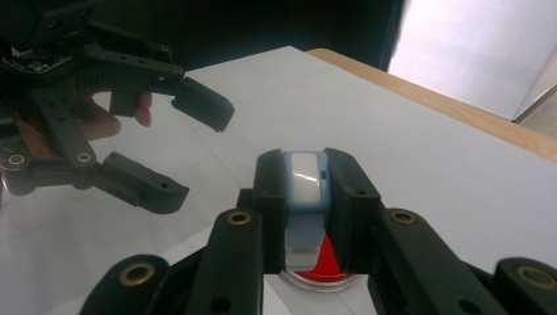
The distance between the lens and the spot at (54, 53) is 14.7 cm.
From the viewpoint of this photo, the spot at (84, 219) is 25.6 cm away.
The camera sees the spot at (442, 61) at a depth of 144.6 cm.
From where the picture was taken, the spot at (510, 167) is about 30.6 cm away.
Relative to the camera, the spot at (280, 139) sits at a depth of 35.0 cm.
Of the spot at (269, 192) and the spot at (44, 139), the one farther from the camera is the spot at (44, 139).
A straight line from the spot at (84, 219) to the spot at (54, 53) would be 16.6 cm long.
